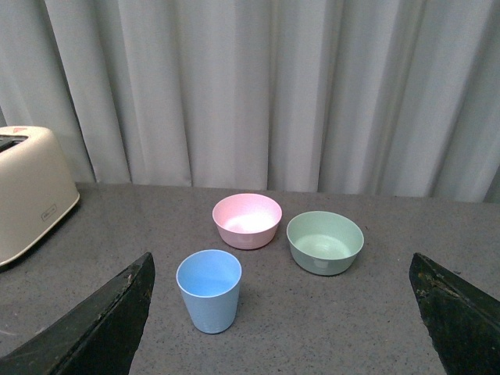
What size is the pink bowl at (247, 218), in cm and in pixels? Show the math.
Physical size ~ 11.2 cm
Edges: (214, 221), (279, 221)
Size in the image = 279 - 214 = 65 px
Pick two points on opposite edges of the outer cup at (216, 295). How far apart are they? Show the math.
Physical size ~ 9.9 cm
Edges: (200, 251), (228, 327)
Size in the image = sqrt((228 - 200)**2 + (327 - 251)**2) = 81 px
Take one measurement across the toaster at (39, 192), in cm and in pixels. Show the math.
Physical size ~ 19.7 cm
Edges: (39, 127), (39, 238)
Size in the image = 238 - 127 = 111 px
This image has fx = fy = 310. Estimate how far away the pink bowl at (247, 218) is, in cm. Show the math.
Distance = focal length * physical size / size in the image = 310 * 11.2 / 65 = 53.4 cm
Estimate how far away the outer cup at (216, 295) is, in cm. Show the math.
Distance = focal length * physical size / size in the image = 310 * 9.9 / 81 = 37.9 cm
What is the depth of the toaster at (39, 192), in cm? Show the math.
Distance = focal length * physical size / size in the image = 310 * 19.7 / 111 = 55.0 cm
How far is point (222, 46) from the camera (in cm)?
54.3
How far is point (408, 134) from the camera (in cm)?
64.7
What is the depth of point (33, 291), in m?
0.445
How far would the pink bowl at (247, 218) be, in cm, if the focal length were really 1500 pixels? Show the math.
Distance = focal length * physical size / size in the image = 1500 * 11.2 / 65 = 258.5 cm
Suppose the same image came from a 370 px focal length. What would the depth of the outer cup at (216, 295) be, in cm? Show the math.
Distance = focal length * physical size / size in the image = 370 * 9.9 / 81 = 45.2 cm
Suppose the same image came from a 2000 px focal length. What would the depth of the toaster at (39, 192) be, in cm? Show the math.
Distance = focal length * physical size / size in the image = 2000 * 19.7 / 111 = 355.0 cm
